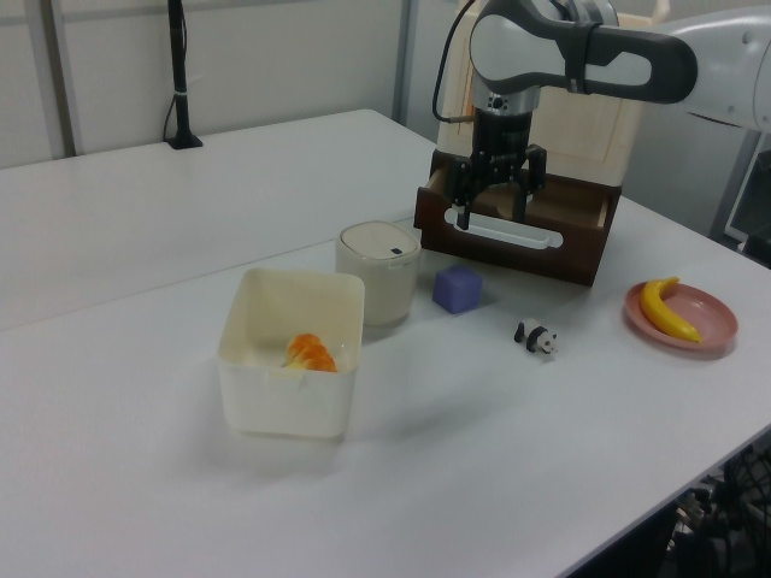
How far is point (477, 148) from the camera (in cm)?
96.0
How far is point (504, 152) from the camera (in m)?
0.945
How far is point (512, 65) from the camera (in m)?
0.759
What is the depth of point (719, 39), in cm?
63.9
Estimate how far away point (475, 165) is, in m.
0.967
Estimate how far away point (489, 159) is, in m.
0.970
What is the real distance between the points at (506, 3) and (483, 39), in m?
0.042
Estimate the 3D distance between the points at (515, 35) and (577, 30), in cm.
6.8
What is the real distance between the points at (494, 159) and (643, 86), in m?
0.314
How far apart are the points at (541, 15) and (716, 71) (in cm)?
18.8
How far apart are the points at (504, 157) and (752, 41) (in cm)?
38.6
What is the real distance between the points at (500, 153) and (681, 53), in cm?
32.4
